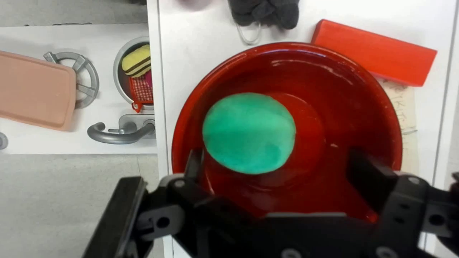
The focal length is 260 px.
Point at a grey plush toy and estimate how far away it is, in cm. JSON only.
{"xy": [278, 12], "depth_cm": 19.9}
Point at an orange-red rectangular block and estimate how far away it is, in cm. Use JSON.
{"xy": [397, 60], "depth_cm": 20.8}
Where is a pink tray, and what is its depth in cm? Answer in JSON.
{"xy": [38, 81], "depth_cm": 59.0}
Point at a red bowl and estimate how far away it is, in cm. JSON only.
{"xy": [334, 98], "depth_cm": 20.4}
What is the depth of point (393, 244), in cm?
7.4
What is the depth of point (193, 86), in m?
0.230
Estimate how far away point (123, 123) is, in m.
0.608
